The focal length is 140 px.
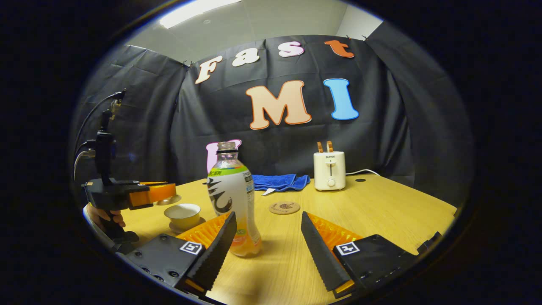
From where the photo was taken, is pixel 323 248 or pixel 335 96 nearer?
pixel 323 248

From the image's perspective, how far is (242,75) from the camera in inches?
30.93

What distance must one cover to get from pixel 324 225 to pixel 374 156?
30.90 inches

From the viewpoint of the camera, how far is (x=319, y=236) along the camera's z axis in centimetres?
8.7

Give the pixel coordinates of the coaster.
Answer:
[284,207]

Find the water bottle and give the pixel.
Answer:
(232, 199)

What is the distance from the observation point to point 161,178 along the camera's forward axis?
0.762 m

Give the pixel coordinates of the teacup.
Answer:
(183, 214)

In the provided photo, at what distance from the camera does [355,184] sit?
0.513 m

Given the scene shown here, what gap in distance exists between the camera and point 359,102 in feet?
2.058

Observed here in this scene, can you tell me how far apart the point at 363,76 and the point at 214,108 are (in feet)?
3.604

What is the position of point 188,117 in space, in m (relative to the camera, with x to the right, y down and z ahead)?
(-0.690, -0.356, 0.932)

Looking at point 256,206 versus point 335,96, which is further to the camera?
point 335,96

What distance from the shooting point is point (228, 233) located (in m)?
0.106

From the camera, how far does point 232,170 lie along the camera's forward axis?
0.508 feet

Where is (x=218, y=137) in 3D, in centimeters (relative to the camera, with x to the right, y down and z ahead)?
(-38.5, -14.6, 91.6)

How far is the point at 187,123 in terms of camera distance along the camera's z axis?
927 mm

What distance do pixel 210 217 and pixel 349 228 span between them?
362 millimetres

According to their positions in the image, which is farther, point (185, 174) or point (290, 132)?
point (185, 174)

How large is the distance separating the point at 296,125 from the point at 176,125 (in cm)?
94.5
